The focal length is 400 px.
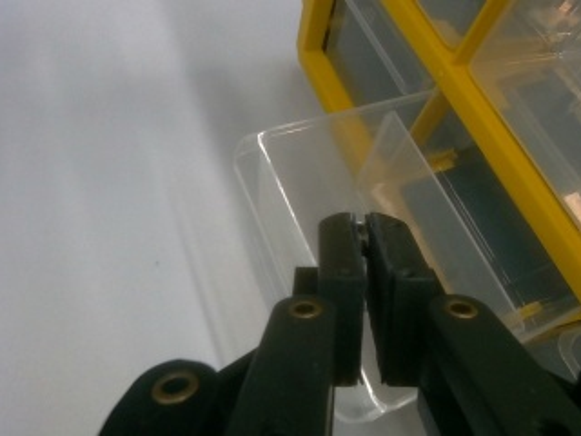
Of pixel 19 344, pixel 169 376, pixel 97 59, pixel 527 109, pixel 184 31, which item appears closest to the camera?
pixel 169 376

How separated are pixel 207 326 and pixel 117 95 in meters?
0.181

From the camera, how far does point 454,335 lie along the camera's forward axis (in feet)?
0.193

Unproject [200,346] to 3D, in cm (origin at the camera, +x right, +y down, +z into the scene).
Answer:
(-4.9, 7.1, 22.4)

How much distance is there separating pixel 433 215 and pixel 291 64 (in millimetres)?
211

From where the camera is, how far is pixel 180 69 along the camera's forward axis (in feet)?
1.029

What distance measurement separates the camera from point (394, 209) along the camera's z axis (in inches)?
8.35

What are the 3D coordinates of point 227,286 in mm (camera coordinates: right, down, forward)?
(-37, 41, 241)

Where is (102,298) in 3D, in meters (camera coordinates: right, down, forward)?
(-0.105, 0.045, 0.230)

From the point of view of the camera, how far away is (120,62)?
12.15 inches

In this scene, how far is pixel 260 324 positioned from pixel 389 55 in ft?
0.553

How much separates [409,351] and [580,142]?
0.402 ft

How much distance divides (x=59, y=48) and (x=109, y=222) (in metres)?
0.153

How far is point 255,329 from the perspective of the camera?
232 millimetres

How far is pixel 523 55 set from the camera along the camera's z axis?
15.3 centimetres

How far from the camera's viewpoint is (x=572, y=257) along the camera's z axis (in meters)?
0.142

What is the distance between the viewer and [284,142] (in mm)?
174

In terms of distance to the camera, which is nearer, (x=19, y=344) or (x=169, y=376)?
(x=169, y=376)

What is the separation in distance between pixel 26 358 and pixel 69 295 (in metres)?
0.036

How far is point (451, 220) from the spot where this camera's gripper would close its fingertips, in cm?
7.8

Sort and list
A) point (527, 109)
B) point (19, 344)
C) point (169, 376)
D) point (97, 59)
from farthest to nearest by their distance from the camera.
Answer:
point (97, 59) > point (19, 344) > point (527, 109) > point (169, 376)

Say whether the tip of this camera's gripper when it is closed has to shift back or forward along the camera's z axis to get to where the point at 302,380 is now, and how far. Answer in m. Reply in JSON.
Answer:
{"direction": "back", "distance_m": 0.059}

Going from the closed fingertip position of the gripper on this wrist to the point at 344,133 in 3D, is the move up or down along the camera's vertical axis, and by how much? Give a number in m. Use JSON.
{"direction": "up", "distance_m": 0.047}

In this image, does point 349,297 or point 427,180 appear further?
point 427,180

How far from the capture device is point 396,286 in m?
0.071

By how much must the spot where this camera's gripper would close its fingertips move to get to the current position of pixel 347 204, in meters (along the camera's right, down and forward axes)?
(0.020, -0.015, 0.145)

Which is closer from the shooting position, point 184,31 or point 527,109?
point 527,109
